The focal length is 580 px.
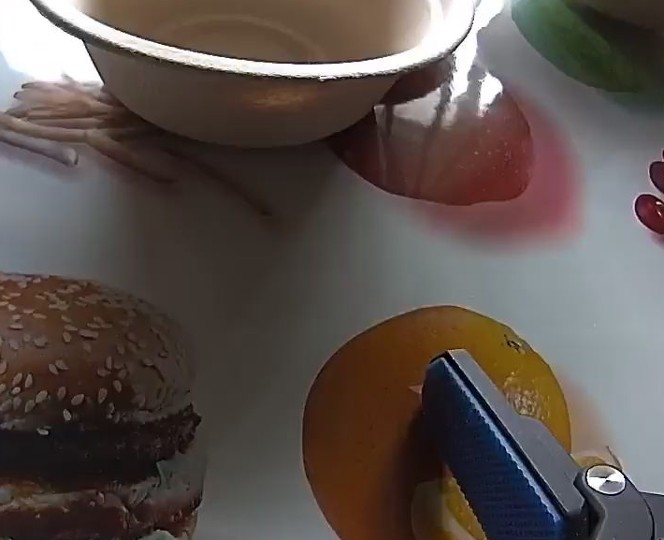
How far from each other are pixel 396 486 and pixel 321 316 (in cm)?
4.2

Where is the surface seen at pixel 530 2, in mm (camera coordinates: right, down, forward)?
(108, -128, 259)

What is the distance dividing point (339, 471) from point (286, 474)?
1.1cm

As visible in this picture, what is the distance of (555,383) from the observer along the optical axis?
13.4 centimetres

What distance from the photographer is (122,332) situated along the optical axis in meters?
0.12

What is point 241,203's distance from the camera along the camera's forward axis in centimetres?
14.5

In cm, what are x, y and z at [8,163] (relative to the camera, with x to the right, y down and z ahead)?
(-8.7, -2.8, 13.7)

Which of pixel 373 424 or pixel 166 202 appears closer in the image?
pixel 373 424

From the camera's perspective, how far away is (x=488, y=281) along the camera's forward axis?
148mm

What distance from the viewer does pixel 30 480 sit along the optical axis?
95 millimetres

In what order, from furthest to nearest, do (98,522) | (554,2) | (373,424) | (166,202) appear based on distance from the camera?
1. (554,2)
2. (166,202)
3. (373,424)
4. (98,522)

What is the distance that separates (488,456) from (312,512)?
36 millimetres

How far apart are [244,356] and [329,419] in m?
0.02

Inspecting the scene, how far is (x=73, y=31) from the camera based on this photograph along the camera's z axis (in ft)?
0.34

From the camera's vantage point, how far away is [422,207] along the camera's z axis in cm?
15.7

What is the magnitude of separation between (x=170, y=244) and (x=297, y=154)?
0.05m

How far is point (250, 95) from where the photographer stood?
121 millimetres

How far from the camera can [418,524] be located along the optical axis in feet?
0.36

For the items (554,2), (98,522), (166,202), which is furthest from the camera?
(554,2)

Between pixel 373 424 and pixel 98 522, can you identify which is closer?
pixel 98 522

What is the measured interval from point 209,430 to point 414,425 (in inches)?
1.68

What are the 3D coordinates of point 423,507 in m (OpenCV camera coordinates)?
(0.021, 0.048, 0.110)
